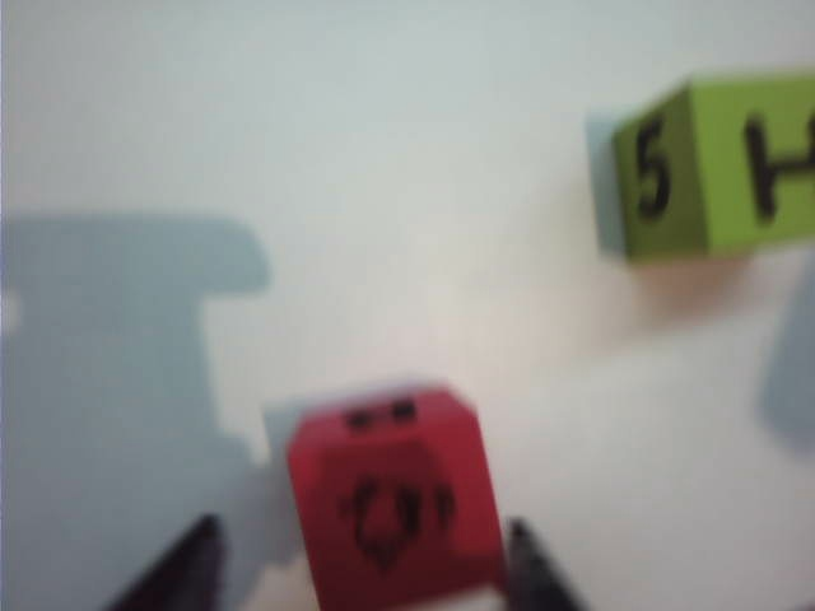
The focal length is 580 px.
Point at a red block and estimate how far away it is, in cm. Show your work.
Position in the image: (391, 484)
Edge pixels: (301, 519), (490, 484)
Apparent span = sqrt((490 - 301)^2 + (519 - 484)^2) = 192 px
Real span ≈ 4.9 cm
Depth = focal length * real span / apparent span = 580 * 4.9 / 192 = 14.8 cm
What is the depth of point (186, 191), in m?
0.191
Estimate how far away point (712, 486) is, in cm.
21.1
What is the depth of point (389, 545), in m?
0.146
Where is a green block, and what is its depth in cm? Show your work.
Position in the image: (717, 162)
Edge pixels: (713, 79), (721, 254)
Apparent span = sqrt((721 - 713)^2 + (254 - 79)^2) = 175 px
Real span ≈ 4.8 cm
Depth = focal length * real span / apparent span = 580 * 4.8 / 175 = 15.9 cm
